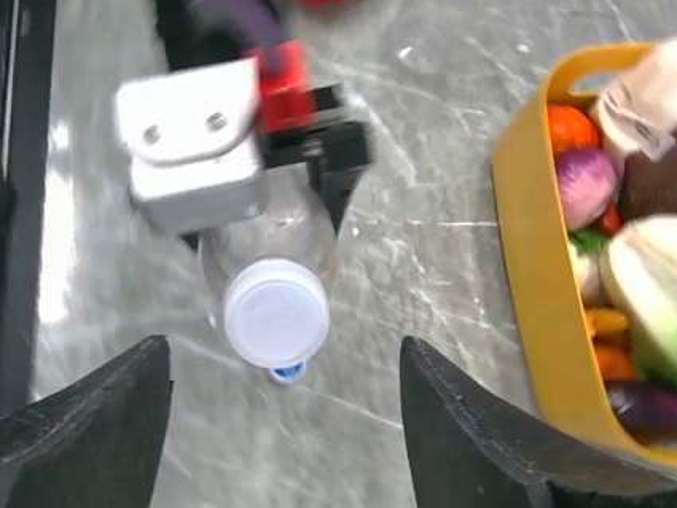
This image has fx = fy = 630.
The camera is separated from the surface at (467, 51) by 61 cm.
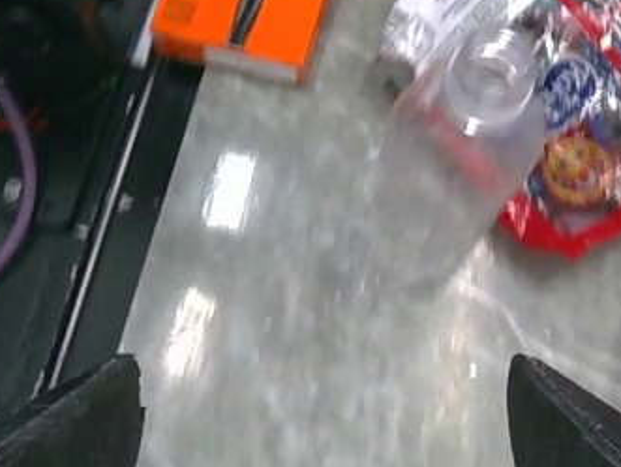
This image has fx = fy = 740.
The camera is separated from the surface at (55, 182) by 46 cm.
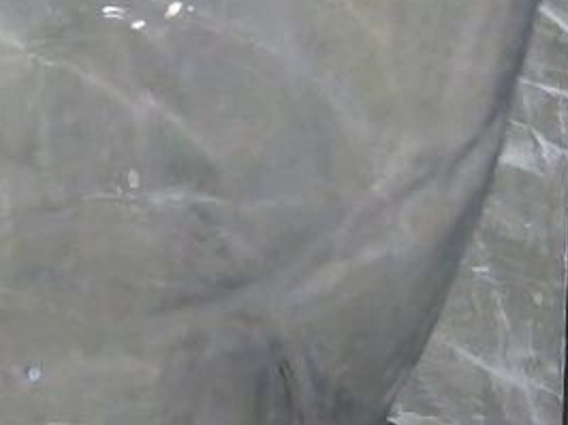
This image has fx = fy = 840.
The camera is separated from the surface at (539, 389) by 25 cm.
